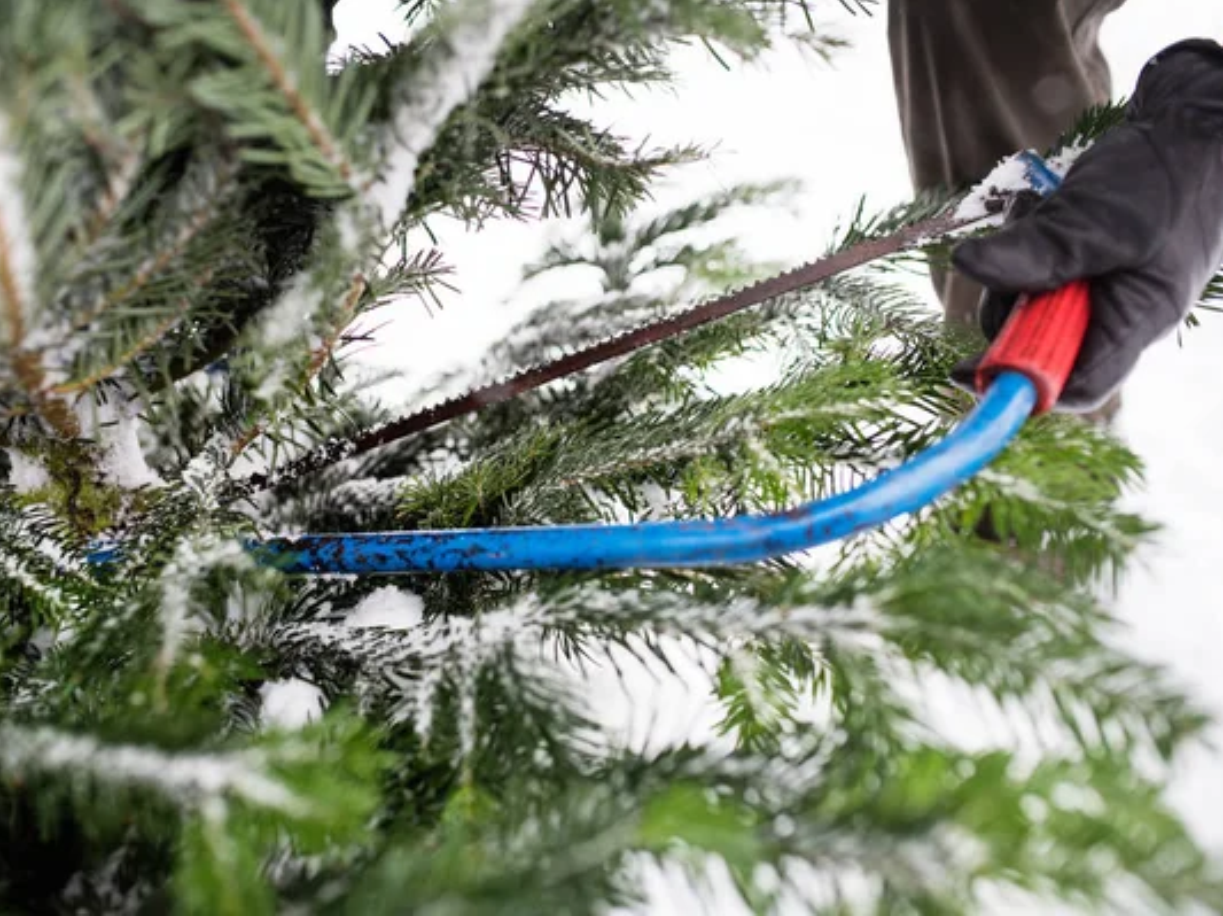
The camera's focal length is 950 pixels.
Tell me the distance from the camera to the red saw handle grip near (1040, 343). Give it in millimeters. 433 mm
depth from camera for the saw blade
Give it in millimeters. 510 mm
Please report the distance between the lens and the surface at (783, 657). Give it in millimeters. 423 mm
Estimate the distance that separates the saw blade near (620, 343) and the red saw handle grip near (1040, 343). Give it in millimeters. 201 mm
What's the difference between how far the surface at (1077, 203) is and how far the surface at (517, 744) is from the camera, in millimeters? 103 mm
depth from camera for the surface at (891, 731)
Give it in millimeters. 335 mm
